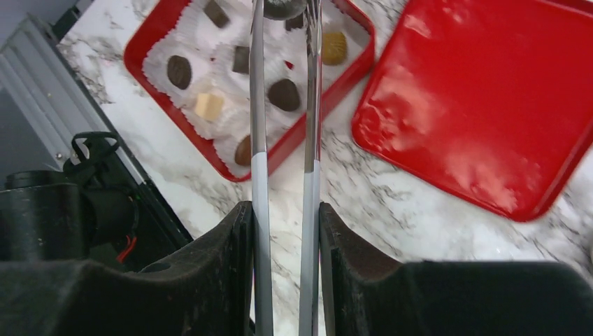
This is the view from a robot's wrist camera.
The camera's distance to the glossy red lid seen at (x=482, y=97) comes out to 0.27 meters.
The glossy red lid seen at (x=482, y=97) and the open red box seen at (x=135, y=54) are 0.34 meters apart.
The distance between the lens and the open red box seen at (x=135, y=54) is 0.31 meters.
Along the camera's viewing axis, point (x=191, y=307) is 0.06 meters out.
